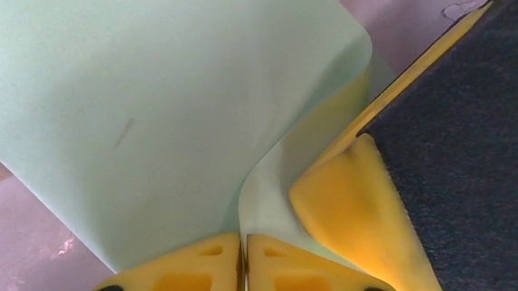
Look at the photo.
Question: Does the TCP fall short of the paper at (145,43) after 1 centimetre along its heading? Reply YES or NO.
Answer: YES

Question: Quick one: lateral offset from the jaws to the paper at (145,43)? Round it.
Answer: left: 3 centimetres

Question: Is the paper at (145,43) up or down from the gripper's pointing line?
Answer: up

